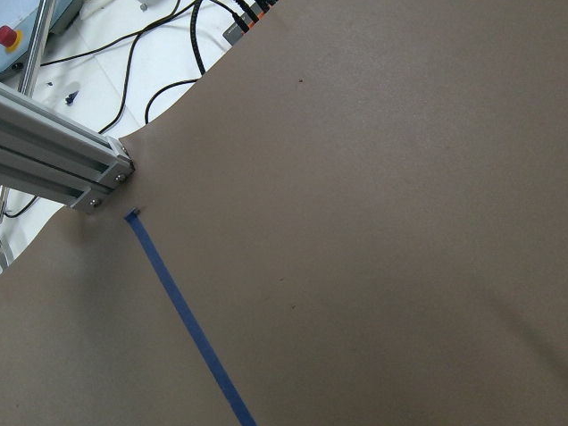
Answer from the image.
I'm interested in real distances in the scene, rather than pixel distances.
1. How far apart, point to point, are the point at (x=469, y=76) and the point at (x=83, y=75)?
535 millimetres
2. How far into the scene is the point at (x=324, y=178), counting from the camera?
306 millimetres
3. Does the point at (x=469, y=76) appear deeper in the image than the point at (x=163, y=104)? (yes/no)
No
4. Report the point-to-point distance between the point at (x=541, y=265) and the point at (x=163, y=104).
447 millimetres
5. The point at (x=541, y=265) vs the point at (x=386, y=213): is the first one nearer the camera? (yes/no)
Yes
6. Hey, which is nearer the camera, the point at (x=83, y=75) or the point at (x=109, y=216)?
The point at (x=109, y=216)
7. Work out how far the point at (x=109, y=216) is from the point at (x=386, y=213).
245 millimetres
